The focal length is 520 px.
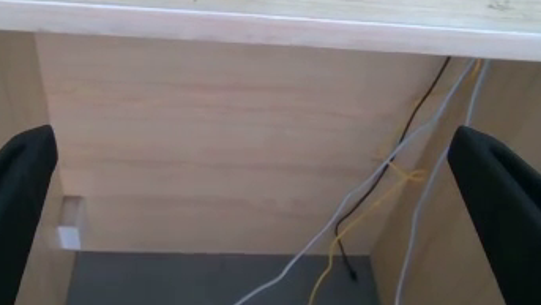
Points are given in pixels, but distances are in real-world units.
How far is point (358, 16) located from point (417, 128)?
2.585 feet

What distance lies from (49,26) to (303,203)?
3.127 ft

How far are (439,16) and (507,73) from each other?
2.026 ft

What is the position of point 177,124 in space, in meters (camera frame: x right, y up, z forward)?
(-0.179, 0.053, 0.985)

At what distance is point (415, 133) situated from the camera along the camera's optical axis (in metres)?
1.061

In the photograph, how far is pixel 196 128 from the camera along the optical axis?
99.8cm

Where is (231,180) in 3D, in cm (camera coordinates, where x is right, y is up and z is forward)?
(-8.7, -6.1, 111.1)

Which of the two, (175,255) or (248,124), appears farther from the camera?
(175,255)

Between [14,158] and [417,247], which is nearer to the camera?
[14,158]

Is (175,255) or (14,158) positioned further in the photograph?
(175,255)

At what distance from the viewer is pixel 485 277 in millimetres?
908

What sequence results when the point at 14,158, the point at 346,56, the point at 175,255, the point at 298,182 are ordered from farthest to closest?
the point at 175,255
the point at 298,182
the point at 346,56
the point at 14,158

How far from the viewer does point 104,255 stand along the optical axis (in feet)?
4.038

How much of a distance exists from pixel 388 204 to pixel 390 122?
249 millimetres

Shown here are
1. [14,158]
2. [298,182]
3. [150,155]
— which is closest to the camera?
[14,158]

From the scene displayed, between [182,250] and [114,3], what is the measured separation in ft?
3.457

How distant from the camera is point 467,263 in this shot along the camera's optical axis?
95.4cm

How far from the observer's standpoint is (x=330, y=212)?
122.2 centimetres

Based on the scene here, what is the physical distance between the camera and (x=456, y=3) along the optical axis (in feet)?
1.111

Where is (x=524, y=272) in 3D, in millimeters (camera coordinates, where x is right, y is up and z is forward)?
(49, -24, 108)

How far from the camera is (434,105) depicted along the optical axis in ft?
3.339

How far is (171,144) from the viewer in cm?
101.9

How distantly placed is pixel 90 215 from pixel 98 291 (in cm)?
18.3
